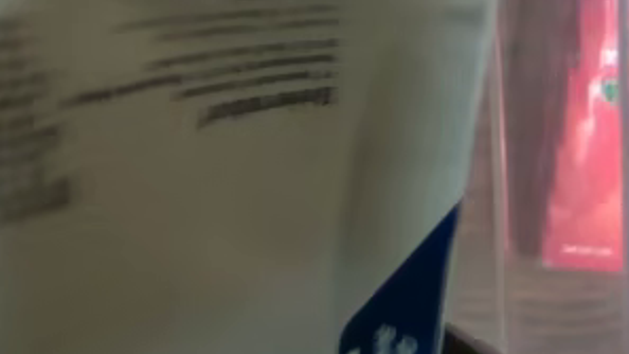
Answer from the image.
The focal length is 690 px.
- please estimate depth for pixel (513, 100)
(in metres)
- Roughly 0.176 metres from the viewpoint.
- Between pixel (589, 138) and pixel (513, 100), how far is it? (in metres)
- Around 0.019 metres.
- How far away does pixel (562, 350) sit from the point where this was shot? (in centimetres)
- Roughly 19.6 centimetres.
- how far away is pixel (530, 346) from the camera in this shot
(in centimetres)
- 19.4 centimetres.
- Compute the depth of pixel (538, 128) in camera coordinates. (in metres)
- 0.178 metres.
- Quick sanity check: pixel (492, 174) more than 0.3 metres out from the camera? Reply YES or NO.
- NO
